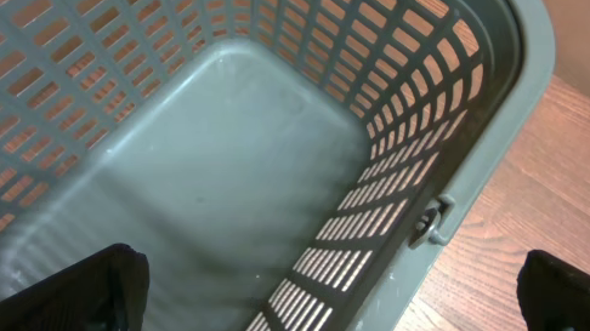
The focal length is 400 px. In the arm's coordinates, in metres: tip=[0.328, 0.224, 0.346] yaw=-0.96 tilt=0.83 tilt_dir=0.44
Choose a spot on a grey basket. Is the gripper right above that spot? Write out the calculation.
Grey basket: at (137, 20)
Going straight down, the gripper lands at: (270, 273)
Gap right in the image: about -0.130 m
Gap up in the image: about 0.206 m
Image right, in the arm's axes = (cos(yaw), sin(yaw)) = (cos(-0.96), sin(-0.96)) = (0.574, -0.819)
Image up, in the arm's axes = (-sin(yaw), cos(yaw)) = (0.819, 0.574)
Move = gap right * image right + gap up * image up = -0.130 * (0.574, -0.819) + 0.206 * (0.819, 0.574) = (0.094, 0.225) m
Goal = tip + move = (0.328, 0.224) + (0.094, 0.225) = (0.422, 0.449) m
Distance to move = sqrt(0.094^2 + 0.225^2) = 0.244 m
Lined up (within 0.02 m)? 0.244 >= 0.02, so no
